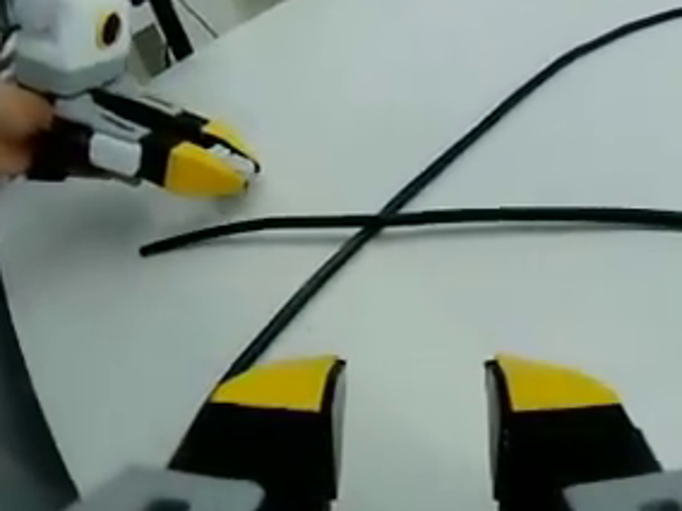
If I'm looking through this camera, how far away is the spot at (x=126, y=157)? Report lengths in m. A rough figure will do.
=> About 0.28 m.
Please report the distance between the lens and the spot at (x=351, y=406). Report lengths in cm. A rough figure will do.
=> The depth is 19 cm.
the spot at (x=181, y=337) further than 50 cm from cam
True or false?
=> False
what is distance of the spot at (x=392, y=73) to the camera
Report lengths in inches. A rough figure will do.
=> It's roughly 15 in from the lens.
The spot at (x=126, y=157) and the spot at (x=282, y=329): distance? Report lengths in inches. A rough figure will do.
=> Roughly 6 in in a straight line.
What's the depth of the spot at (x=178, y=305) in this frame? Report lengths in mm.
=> It's roughly 270 mm from the lens.
